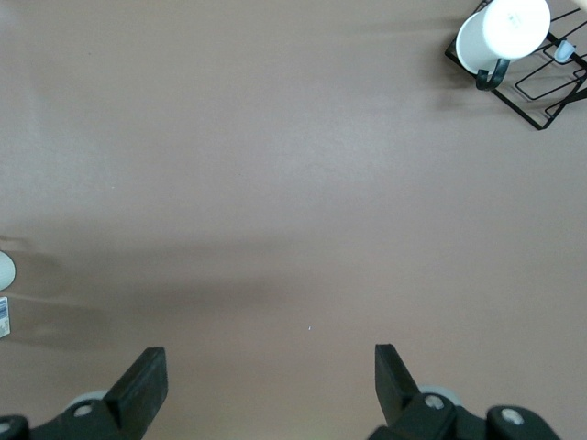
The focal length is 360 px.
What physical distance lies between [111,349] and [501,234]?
0.752 metres

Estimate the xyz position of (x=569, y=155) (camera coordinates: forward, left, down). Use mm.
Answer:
(627, -487, -118)

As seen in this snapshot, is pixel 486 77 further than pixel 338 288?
No

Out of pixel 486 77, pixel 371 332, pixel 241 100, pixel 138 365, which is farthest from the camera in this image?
pixel 371 332

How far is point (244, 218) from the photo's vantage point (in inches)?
25.08

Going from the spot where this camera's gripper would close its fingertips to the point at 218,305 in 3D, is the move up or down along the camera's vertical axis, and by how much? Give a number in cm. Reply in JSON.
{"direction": "down", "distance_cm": 9.6}

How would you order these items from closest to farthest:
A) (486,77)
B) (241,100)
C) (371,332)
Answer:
(486,77), (241,100), (371,332)

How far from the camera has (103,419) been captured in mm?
99

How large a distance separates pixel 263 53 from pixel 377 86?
205 mm

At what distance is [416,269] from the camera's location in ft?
2.123

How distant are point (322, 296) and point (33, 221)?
542 millimetres

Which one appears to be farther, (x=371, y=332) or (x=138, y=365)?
(x=371, y=332)

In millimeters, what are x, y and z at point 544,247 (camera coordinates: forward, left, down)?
(643, -455, 47)

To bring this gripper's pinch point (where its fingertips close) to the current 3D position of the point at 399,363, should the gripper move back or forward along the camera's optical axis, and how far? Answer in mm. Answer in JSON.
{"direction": "back", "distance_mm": 35}

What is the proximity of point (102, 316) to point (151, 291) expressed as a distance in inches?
4.22

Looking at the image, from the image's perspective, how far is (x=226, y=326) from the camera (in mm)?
657

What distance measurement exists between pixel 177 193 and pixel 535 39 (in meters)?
0.586

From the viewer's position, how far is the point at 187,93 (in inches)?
24.21

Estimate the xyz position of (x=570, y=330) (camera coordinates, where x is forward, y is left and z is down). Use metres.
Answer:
(0.659, -0.516, 0.205)

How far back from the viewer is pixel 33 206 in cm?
63.4

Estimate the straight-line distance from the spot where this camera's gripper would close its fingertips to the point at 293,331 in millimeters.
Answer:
515

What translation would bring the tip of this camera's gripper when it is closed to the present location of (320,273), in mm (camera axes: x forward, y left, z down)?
(483, -56, 35)

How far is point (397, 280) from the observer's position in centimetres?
64.9

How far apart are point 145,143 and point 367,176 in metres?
0.396

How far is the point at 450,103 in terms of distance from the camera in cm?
61.7

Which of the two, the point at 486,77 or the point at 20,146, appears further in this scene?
the point at 20,146

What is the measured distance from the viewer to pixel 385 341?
66.1 centimetres
